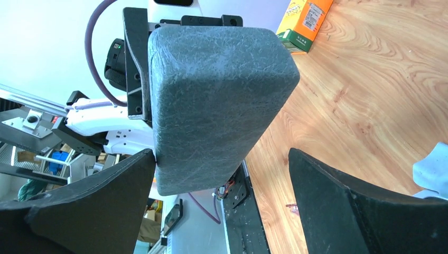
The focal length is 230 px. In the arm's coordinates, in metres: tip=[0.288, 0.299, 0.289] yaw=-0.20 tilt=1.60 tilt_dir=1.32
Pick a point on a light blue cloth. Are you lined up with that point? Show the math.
Light blue cloth: at (430, 169)
Going straight down, the gripper lands at: (212, 153)
Error right in the image ≈ 0.054 m
Error up in the image ≈ 0.052 m (measured parallel to the ground, though from here the point appears below the landing spot)
Image right, in the arm's axes = (cos(yaw), sin(yaw)) = (cos(-0.20), sin(-0.20)) = (0.980, -0.199)
Image up, in the arm's axes = (-sin(yaw), cos(yaw)) = (0.199, 0.980)
Move = error right * image right + error up * image up = 0.054 * (0.980, -0.199) + 0.052 * (0.199, 0.980) = (0.063, 0.040) m
Goal = tip + move = (0.288, 0.299) + (0.063, 0.040) = (0.351, 0.339) m
Length of the move = sqrt(0.063^2 + 0.040^2) = 0.075 m
Lined up (within 0.02 m)? 0.075 >= 0.02, so no
